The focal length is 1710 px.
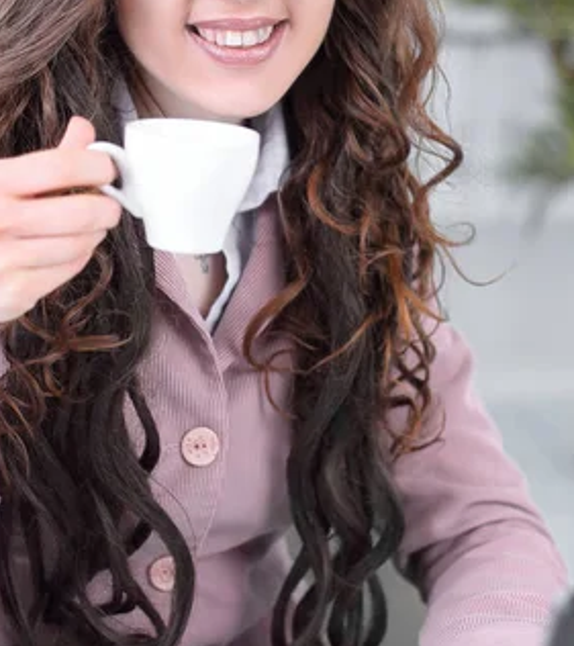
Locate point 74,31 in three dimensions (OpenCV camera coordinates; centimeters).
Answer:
(-17, -23, 133)

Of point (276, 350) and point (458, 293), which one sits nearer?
point (276, 350)

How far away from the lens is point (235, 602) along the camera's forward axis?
1.53 metres

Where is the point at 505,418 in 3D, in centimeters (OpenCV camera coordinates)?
(52, 22, 407)

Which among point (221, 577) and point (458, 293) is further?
point (458, 293)

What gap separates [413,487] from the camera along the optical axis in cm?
151

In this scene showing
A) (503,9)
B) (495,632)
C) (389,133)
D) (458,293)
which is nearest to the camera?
(495,632)

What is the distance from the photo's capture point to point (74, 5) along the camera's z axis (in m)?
1.31

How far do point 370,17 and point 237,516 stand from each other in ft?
1.46

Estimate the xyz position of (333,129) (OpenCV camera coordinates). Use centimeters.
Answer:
(4, -17, 150)

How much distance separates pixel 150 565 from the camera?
54.7 inches

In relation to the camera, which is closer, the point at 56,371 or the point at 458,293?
the point at 56,371

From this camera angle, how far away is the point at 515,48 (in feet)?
12.7

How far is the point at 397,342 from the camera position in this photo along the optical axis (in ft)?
4.87

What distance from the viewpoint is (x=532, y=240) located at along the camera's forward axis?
4.15 meters

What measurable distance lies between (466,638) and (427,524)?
226 millimetres

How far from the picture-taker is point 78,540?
1.36m

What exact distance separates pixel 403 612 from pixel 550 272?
9.21ft

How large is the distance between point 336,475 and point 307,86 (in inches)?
13.8

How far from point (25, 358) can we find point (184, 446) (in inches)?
5.9

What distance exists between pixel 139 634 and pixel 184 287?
0.92ft

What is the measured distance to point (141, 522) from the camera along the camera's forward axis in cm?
137

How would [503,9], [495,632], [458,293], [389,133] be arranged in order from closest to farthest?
[495,632] < [389,133] < [503,9] < [458,293]
